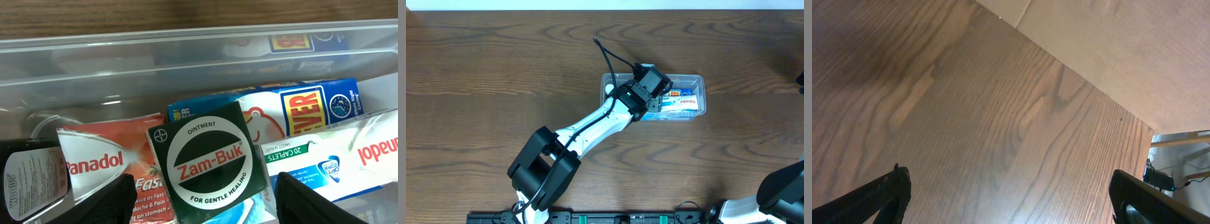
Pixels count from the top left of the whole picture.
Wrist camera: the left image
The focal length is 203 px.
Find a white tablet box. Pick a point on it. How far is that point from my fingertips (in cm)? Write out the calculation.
Where the fingertips would meet: at (198, 183), depth ≈ 9.5 cm
White tablet box: at (348, 156), depth ≈ 13.6 cm
Forward = object depth − fingertip depth = 13.6 − 9.5 = 4.1 cm
Right of the fingertips ≈ 10.2 cm
Down from the fingertips ≈ -0.4 cm
Distance = √(forward² + right² + down²) = √(4.1² + 10.2² + (-0.4)²) = 11.0 cm
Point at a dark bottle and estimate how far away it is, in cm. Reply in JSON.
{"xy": [31, 181], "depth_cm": 11.1}
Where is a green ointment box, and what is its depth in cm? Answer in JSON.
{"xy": [208, 162], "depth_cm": 12.3}
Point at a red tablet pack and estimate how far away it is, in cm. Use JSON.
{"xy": [106, 164], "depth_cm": 12.9}
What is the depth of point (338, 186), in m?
0.131
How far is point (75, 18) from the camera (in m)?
0.176
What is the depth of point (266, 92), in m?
0.166
